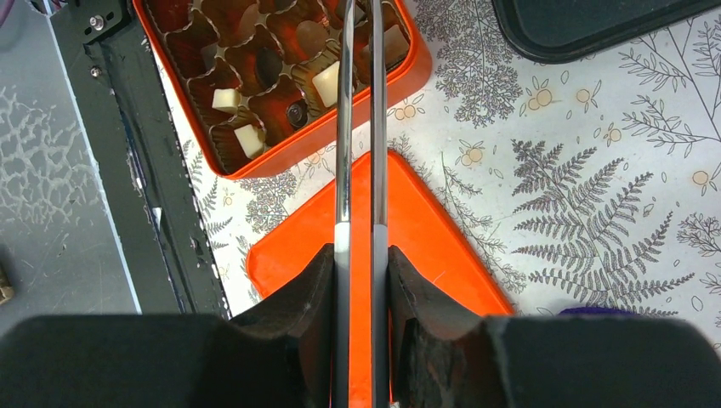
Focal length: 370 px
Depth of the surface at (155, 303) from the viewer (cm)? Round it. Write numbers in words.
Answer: forty centimetres
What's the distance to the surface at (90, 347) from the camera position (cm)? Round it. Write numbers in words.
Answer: three centimetres
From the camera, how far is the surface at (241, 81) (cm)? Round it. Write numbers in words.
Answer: twenty-nine centimetres
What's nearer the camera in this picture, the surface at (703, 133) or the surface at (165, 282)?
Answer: the surface at (703, 133)
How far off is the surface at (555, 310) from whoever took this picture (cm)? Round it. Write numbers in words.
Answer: twenty-seven centimetres
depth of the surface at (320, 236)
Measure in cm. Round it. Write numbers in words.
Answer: thirty-two centimetres
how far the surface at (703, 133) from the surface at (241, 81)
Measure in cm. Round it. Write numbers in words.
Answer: thirty-two centimetres
